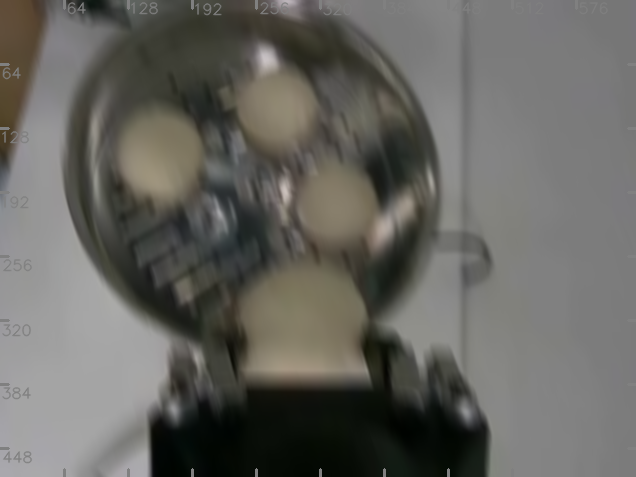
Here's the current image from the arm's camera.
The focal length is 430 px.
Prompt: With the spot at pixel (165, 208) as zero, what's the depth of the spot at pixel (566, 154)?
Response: 32.5 cm

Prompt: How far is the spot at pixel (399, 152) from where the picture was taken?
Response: 39.4 cm

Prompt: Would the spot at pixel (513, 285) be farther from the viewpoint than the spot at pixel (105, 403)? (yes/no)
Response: Yes

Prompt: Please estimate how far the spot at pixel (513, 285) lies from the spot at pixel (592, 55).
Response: 44.0 cm

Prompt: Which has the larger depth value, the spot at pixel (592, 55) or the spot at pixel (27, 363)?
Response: The spot at pixel (592, 55)

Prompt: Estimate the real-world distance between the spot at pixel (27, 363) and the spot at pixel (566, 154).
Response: 78.6 cm

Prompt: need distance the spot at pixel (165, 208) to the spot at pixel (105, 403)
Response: 24.0 cm

